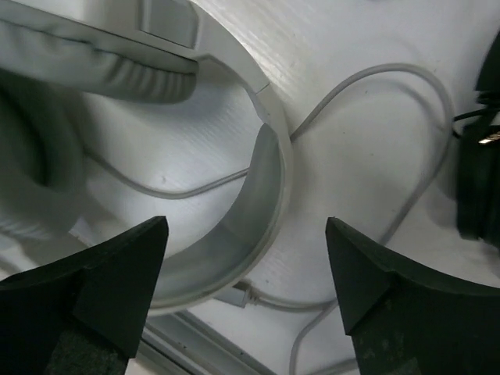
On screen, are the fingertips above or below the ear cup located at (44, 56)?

In the picture, the fingertips are below the ear cup located at (44, 56).

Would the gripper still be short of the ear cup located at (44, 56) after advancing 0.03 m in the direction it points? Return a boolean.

False

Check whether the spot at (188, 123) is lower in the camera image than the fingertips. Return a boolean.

False.

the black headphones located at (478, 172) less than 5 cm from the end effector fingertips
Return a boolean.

False

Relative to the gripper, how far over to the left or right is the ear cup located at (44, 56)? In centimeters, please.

Something like 6.5 cm left.

